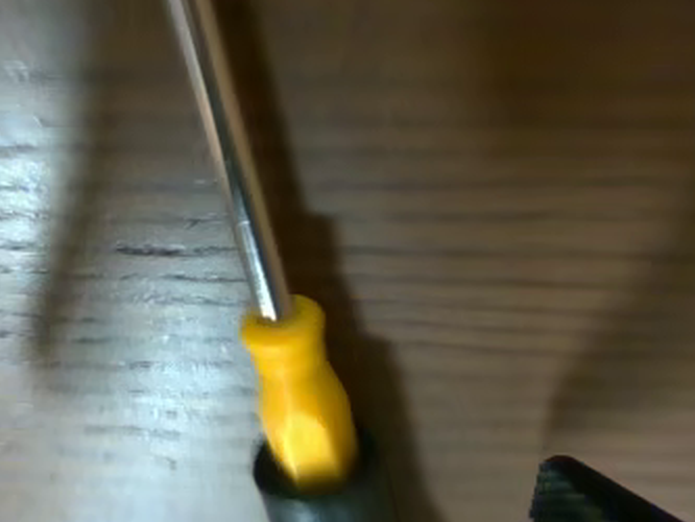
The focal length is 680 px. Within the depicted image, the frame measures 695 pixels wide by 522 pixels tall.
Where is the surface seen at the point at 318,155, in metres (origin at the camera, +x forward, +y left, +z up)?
(0.080, 0.004, 0.012)

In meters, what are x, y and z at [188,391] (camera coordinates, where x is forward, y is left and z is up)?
(0.099, 0.024, -0.020)

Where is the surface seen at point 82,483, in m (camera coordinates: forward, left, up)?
(0.110, 0.045, -0.038)

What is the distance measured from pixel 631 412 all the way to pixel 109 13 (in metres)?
0.088

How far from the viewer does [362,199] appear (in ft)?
0.274

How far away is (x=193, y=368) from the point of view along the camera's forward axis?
9.7cm

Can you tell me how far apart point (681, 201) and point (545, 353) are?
2.6 centimetres

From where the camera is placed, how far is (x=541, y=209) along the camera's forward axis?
0.085m

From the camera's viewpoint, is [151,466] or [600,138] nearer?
[600,138]

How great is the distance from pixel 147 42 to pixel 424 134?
0.033 meters

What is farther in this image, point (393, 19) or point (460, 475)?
point (460, 475)

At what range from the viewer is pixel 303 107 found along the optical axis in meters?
0.077

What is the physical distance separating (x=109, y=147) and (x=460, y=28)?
0.137ft

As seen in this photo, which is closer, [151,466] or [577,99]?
[577,99]

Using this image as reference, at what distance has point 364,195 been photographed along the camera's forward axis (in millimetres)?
83

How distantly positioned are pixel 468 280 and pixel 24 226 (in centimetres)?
5.8

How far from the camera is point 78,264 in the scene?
0.087 m

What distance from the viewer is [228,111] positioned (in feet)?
0.240

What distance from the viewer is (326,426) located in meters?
0.088

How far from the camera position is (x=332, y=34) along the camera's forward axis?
2.87 inches
